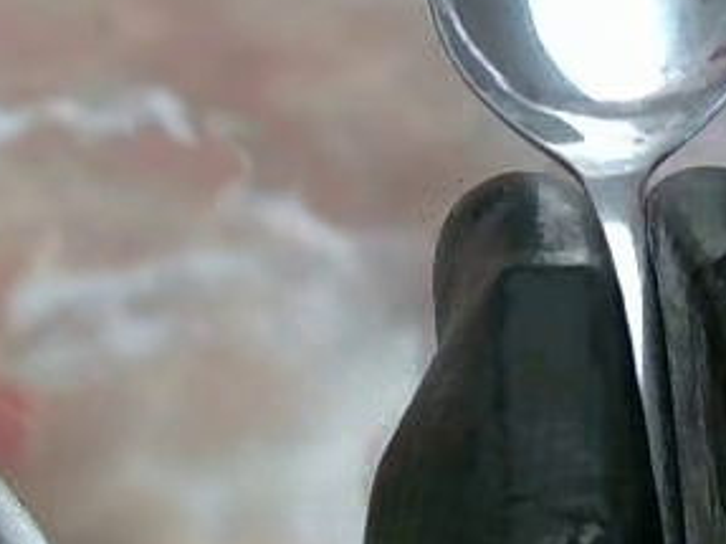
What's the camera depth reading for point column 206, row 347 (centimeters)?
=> The camera is 21.9 cm from point column 206, row 347.
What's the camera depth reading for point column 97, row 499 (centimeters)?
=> The camera is 19.3 cm from point column 97, row 499.
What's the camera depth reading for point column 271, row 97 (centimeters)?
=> The camera is 28.4 cm from point column 271, row 97.
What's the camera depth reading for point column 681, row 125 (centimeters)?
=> The camera is 10.9 cm from point column 681, row 125.
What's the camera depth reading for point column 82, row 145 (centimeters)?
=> The camera is 26.6 cm from point column 82, row 145.
